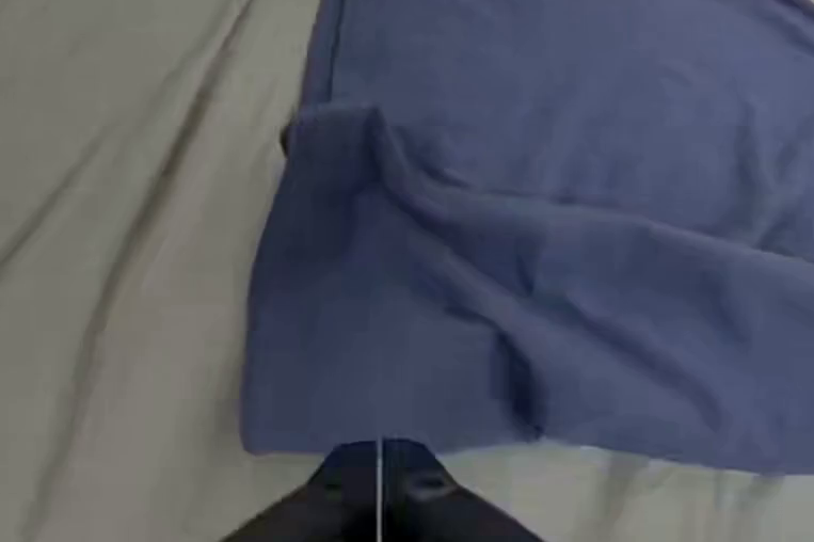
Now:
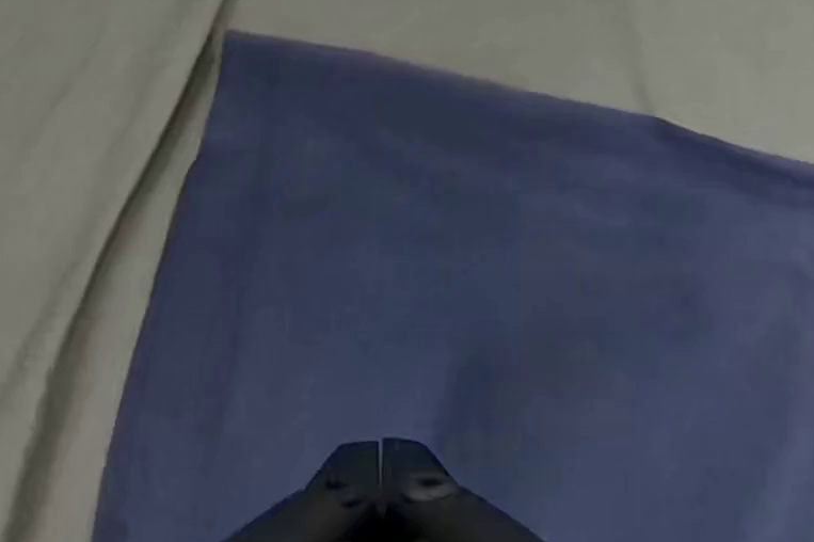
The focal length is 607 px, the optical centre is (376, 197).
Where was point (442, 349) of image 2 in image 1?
[447, 61]
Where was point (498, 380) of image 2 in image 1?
[481, 82]
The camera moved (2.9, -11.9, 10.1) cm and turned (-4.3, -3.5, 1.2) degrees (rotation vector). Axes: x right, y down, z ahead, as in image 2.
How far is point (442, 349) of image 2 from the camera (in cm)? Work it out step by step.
In image 1: (447, 61)
Lens distortion: small
Corrected for the turn = (447, 61) rotated by (4.3, 3.5, -1.2) degrees = (483, 9)
Shift in y = 9 - 349 = -340 px
Pixels from centre = 9 - 197 = -188 px
Depth = (focal length * move down - pixels from centre * move ahead) / shift = (607 * (-11.9) - (-188) * 10.1) / (-340) = (-7223.3 - (-1898.8)) / (-340) = -5324.5 / (-340) = 15.7 cm
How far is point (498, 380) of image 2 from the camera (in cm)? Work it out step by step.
In image 1: (481, 82)
Lens distortion: small
Corrected for the turn = (481, 82) rotated by (4.3, 3.5, -1.2) degrees = (519, 30)
Shift in y = 30 - 380 = -350 px
Pixels from centre = 30 - 197 = -167 px
Depth = (focal length * move down - pixels from centre * move ahead) / shift = (607 * (-11.9) - (-167) * 10.1) / (-350) = (-7223.3 - (-1686.7)) / (-350) = -5536.6 / (-350) = 15.8 cm
